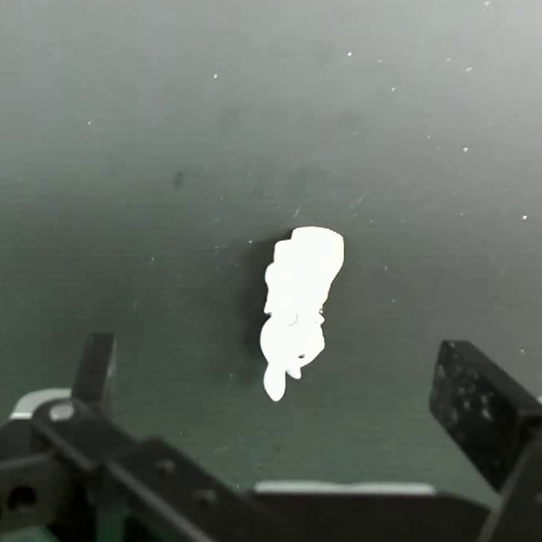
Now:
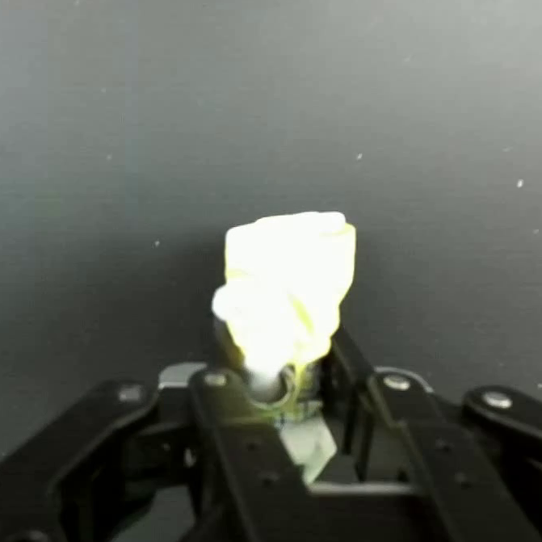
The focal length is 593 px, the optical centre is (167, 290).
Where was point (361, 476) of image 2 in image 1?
on the gripper
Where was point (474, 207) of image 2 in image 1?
out of view
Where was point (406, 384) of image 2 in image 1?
on the gripper
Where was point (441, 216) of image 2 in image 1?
[534, 47]
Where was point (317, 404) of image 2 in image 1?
moved
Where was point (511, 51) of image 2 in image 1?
out of view
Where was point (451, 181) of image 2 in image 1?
out of view
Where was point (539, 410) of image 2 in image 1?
on the gripper
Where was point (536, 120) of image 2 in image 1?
out of view
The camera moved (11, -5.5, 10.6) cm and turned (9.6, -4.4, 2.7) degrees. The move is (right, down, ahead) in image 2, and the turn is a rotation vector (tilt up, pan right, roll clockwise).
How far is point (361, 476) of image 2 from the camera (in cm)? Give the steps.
Match in image 1: it moves with the camera, so can't triangulate
Depth by eye ≈ 13.5 cm
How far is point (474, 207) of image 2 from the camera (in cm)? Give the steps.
Match in image 1: out of view, so can't triangulate
Depth by eye ≈ 18.2 cm
